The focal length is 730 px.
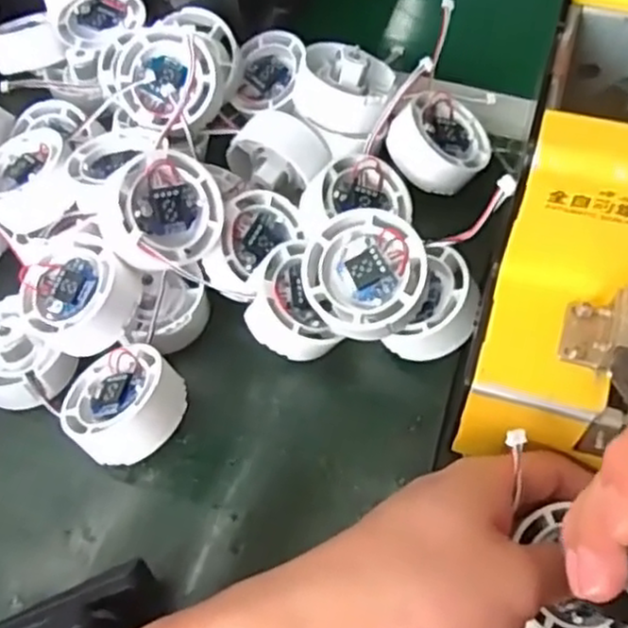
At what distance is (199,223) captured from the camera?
0.349 meters

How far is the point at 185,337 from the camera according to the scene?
1.224 feet

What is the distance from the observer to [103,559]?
327 mm

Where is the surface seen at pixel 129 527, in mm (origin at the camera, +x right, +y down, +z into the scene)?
(-85, 98, 334)

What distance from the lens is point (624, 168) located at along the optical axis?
0.240m

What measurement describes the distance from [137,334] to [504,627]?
22.2 cm

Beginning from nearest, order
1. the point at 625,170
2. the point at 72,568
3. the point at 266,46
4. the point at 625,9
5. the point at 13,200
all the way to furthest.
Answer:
the point at 625,170
the point at 625,9
the point at 72,568
the point at 13,200
the point at 266,46

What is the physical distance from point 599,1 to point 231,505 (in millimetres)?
259

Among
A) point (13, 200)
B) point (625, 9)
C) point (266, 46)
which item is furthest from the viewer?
point (266, 46)

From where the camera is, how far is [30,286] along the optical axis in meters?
0.351

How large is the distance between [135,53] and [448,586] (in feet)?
1.024

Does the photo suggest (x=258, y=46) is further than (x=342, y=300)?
Yes

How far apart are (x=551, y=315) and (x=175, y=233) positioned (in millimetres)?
172

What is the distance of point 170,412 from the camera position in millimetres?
330

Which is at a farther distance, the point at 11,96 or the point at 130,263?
the point at 11,96

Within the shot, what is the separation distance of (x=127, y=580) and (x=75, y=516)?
2.69 inches

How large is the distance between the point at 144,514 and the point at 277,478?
2.51 inches

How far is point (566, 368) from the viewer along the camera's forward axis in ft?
0.904

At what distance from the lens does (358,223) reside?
0.324 meters

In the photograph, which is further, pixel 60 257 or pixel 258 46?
pixel 258 46

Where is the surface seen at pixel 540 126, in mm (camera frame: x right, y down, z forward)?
(77, -64, 250)

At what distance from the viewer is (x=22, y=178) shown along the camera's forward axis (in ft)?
1.246

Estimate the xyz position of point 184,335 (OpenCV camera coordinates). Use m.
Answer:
(-0.066, 0.011, 0.372)
